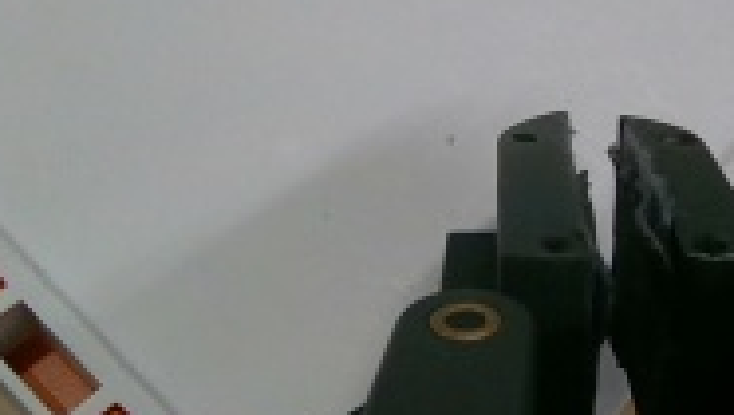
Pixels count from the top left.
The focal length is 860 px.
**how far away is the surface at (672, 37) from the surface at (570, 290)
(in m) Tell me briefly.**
Just about 0.070 m.

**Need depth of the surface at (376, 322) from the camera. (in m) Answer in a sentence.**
The camera is 0.103 m from the surface at (376, 322).

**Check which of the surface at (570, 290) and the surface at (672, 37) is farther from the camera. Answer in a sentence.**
The surface at (672, 37) is further away.

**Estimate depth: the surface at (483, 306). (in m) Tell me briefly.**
0.071 m, roughly.

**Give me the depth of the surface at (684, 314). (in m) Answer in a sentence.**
That's 0.073 m.

